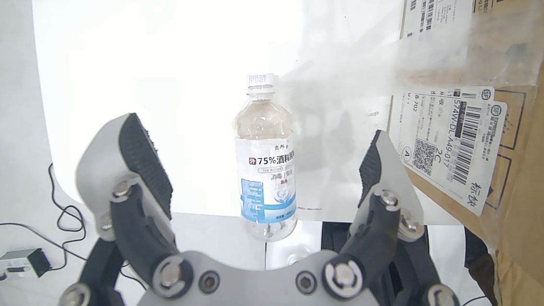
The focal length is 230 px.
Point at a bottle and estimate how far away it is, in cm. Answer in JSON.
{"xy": [263, 126], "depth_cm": 21.5}
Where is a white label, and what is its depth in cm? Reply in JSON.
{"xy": [265, 163], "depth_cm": 21.5}
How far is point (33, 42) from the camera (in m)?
0.894
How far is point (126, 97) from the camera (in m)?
0.286
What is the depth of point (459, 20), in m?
0.161
